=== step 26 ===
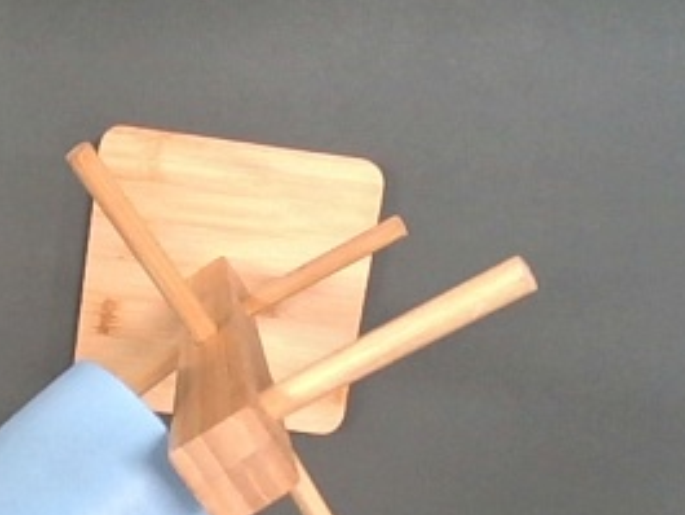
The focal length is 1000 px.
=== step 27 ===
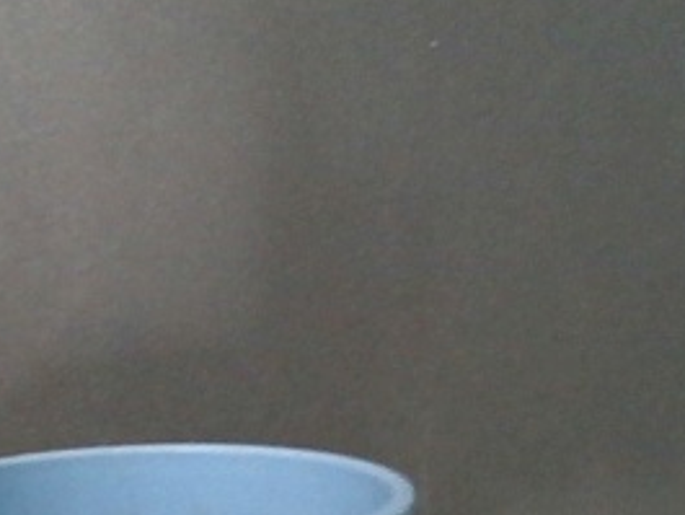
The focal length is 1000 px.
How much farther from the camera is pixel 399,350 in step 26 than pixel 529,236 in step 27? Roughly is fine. 7 centimetres
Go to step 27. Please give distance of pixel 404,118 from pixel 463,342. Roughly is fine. 4 centimetres
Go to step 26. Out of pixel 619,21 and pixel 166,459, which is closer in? pixel 166,459
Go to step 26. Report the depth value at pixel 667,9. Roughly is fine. 61 centimetres
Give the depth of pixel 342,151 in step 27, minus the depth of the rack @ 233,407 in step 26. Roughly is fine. -6 centimetres
